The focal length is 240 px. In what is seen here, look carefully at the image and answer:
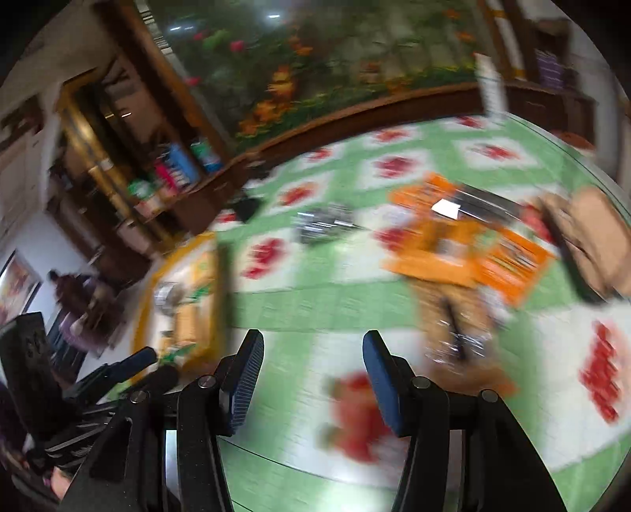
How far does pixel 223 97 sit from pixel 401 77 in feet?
3.397

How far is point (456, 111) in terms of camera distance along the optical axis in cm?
87.4

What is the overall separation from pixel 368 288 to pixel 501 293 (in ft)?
0.441

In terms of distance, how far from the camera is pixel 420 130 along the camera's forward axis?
18.35 inches

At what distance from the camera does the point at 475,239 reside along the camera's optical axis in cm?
19.4

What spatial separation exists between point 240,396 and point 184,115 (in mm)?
1889

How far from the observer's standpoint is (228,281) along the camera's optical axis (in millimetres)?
380

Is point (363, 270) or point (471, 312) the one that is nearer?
point (471, 312)

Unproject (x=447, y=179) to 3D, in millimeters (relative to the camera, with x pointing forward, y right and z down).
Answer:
(308, 206, -142)

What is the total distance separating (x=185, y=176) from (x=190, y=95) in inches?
26.25

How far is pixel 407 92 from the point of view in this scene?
2.984 feet

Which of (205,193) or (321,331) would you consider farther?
(205,193)

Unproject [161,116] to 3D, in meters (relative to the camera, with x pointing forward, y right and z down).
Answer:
(1.144, -1.006, -1.043)

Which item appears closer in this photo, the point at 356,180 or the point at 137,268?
the point at 356,180

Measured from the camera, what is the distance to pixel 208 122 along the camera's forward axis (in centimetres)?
123.9

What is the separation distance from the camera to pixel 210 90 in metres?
1.088

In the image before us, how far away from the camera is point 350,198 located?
383 millimetres

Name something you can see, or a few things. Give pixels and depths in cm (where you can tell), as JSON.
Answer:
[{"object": "brown packet", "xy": [453, 318], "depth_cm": 16.3}, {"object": "black-and-silver packet", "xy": [326, 223], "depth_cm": 31.6}, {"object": "person", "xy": [75, 291]}]
